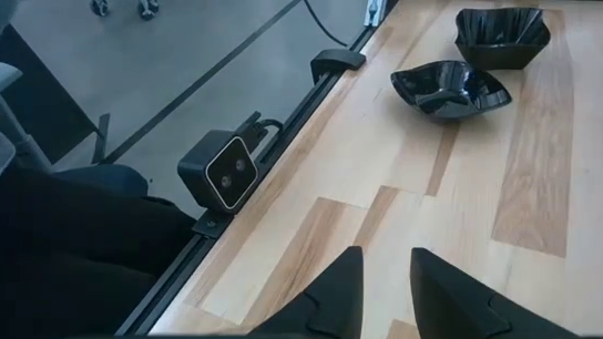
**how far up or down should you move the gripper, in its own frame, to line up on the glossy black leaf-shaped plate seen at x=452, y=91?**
3.6 centimeters up

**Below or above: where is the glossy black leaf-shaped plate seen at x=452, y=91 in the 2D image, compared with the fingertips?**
above

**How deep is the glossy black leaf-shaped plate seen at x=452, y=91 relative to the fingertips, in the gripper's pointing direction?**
24.8 centimeters

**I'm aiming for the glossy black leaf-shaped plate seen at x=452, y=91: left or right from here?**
right

